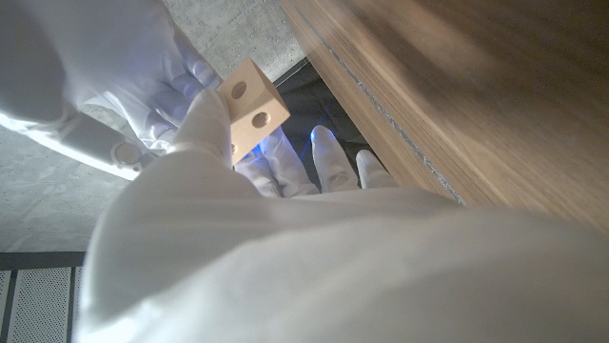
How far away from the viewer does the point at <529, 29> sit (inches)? It's 3.3 in away.
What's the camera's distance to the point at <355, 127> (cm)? Close to 59.2 cm.
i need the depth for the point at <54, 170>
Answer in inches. Around 30.4 in.
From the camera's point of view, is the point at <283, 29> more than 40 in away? no
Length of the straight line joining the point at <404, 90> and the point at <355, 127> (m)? Approximately 0.389 m.
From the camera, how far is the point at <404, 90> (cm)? It's 21.0 cm away.
